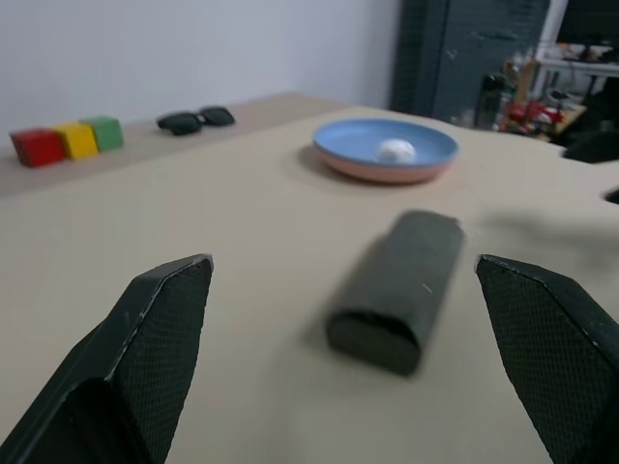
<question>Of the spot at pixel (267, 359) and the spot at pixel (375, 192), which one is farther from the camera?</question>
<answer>The spot at pixel (375, 192) is further.</answer>
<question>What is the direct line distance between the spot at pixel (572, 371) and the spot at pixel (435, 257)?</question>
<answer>About 0.20 m, straight-line.</answer>
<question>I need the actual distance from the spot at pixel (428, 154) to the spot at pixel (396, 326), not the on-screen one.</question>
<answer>The distance is about 0.38 m.</answer>
